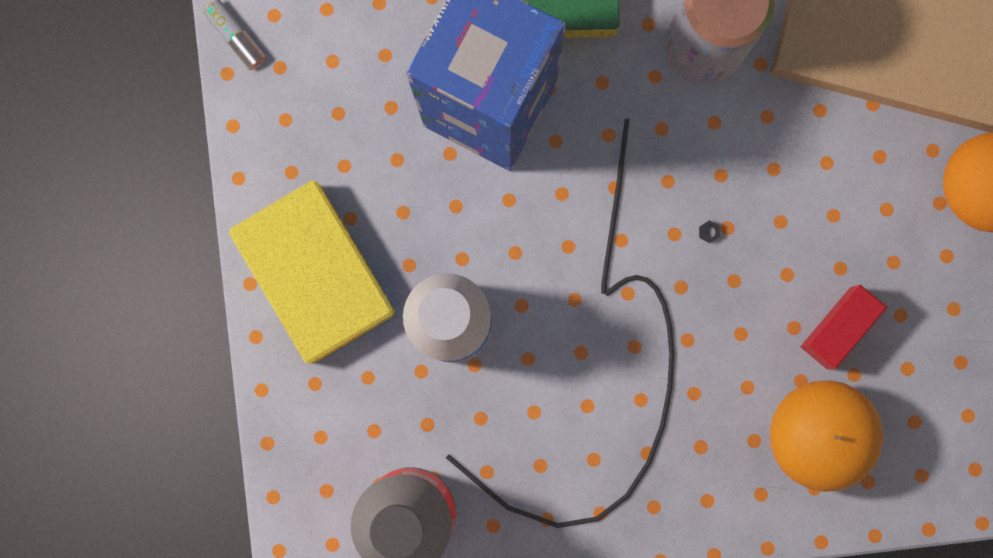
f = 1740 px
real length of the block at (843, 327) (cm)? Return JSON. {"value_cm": 5.5}
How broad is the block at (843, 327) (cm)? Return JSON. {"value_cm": 2.6}
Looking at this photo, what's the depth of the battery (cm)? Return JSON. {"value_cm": 114.0}
